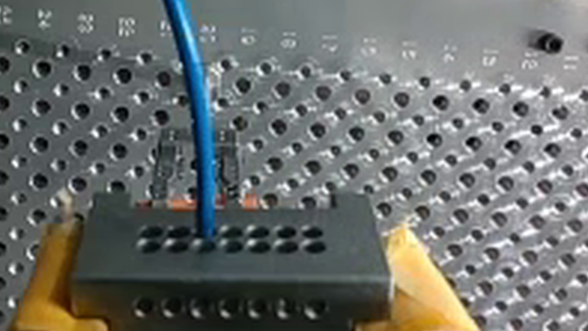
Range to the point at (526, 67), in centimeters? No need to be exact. The camera is 46 cm from the point at (526, 67).
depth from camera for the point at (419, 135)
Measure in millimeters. Roughly 463 mm.
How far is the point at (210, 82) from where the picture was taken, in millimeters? That's 442 mm.
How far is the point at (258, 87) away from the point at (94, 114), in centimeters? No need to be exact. About 8 cm.
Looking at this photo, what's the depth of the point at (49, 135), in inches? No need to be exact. It's about 18 in away.
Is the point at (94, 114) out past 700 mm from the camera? nope
